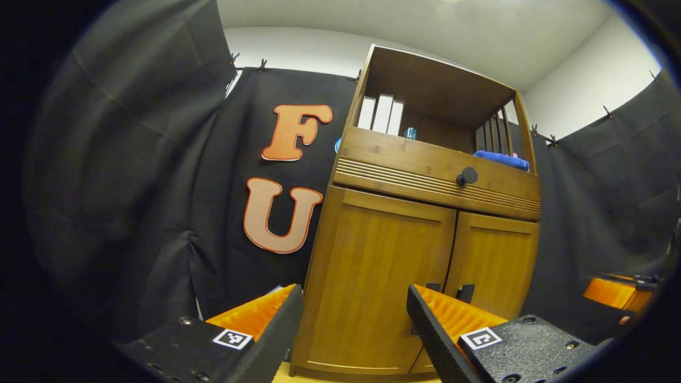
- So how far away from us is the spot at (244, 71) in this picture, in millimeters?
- 1014mm
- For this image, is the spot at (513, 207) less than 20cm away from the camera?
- No
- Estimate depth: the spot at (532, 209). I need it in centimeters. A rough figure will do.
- 41cm
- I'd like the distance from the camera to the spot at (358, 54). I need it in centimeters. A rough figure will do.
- 165cm
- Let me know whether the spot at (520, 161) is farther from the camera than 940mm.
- No
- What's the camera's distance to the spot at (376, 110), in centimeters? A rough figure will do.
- 60cm
